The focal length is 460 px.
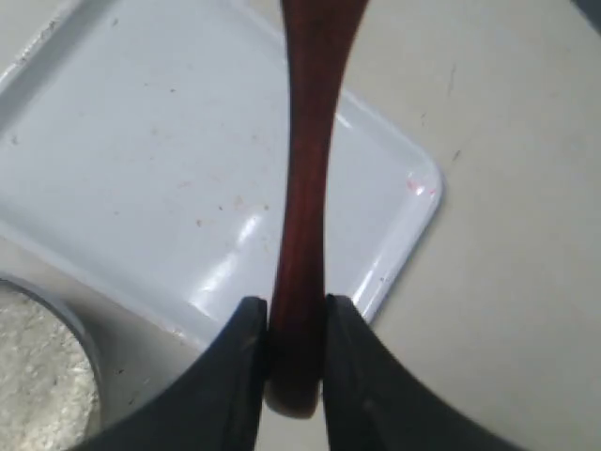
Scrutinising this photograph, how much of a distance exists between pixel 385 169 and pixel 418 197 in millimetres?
30

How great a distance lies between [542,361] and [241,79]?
0.991ft

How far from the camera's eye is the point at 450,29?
0.340 metres

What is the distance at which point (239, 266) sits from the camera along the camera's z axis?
0.955 feet

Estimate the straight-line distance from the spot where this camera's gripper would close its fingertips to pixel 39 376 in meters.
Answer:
0.171

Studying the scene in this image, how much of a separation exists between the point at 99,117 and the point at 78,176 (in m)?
0.036

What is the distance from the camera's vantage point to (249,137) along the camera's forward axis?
0.959ft

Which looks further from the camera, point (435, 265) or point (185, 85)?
point (435, 265)

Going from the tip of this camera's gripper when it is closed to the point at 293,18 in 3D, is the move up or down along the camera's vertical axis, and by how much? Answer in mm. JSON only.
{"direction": "up", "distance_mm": 66}

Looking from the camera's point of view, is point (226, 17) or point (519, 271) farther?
point (519, 271)

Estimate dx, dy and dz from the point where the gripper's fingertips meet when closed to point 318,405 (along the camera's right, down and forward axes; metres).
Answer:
(0.013, 0.100, 0.188)

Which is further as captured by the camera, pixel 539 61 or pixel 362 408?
pixel 539 61

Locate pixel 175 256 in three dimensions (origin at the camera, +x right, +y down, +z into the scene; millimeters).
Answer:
(-75, 31, 281)

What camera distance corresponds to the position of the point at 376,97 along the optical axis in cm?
32.0

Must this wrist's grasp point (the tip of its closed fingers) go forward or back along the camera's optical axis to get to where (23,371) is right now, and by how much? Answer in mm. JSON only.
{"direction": "forward", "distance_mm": 105}

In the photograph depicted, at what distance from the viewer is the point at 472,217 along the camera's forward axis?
0.341 m

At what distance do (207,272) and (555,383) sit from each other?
0.915 ft

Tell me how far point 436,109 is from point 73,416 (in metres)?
0.291

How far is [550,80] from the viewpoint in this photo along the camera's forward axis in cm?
36.4

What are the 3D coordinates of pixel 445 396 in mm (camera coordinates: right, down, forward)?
(104, 136, 331)

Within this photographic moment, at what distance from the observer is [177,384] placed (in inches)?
3.02

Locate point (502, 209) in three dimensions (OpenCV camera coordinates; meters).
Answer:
(0.152, 0.002, 0.348)

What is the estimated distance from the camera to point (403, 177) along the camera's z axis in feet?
1.059

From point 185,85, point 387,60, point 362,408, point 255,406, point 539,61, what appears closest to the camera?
point 362,408

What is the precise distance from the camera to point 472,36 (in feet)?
1.134

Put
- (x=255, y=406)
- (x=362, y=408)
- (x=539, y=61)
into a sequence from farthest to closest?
(x=539, y=61) > (x=255, y=406) > (x=362, y=408)

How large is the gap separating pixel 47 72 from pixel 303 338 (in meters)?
0.235
